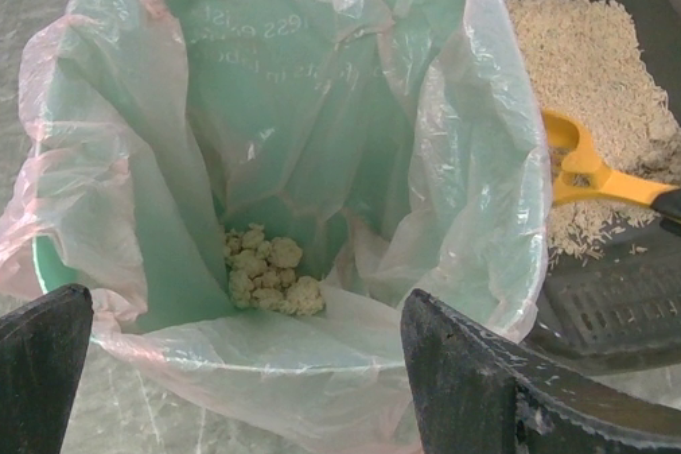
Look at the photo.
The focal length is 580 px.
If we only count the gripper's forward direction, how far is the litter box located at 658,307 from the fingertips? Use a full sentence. Projected onto the approach axis, the distance from the fingertips to the litter box located at 658,307 comes to 146 millimetres.
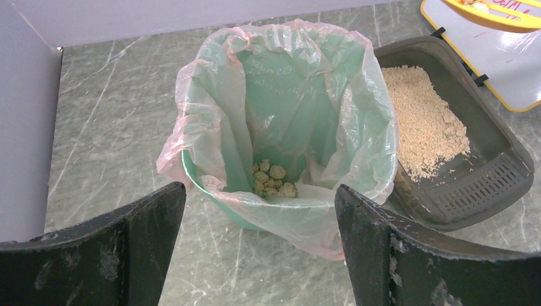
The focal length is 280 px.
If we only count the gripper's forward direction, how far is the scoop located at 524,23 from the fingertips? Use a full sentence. Projected onto the approach axis, the distance from the fingertips to the scoop located at 524,23 comes to 120 millimetres.
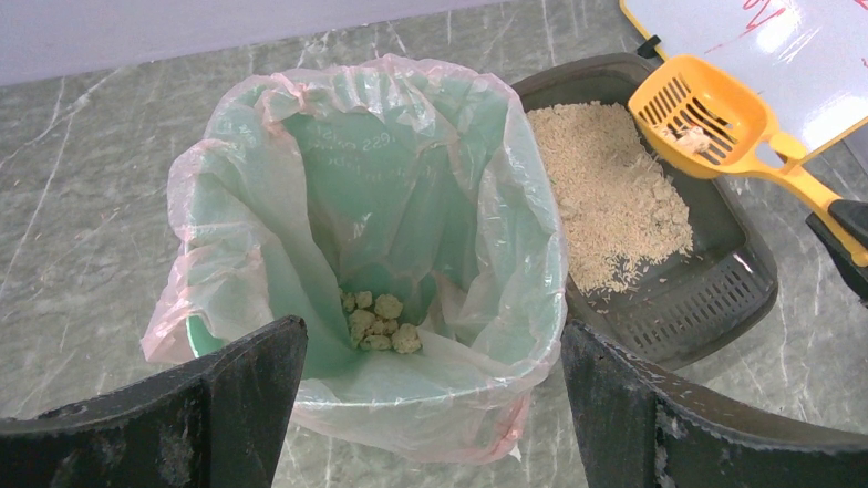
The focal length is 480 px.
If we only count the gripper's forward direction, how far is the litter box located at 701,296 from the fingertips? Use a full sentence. Projected onto the approach axis, the distance from the fingertips to the litter box located at 701,296 comes to 215 millimetres.
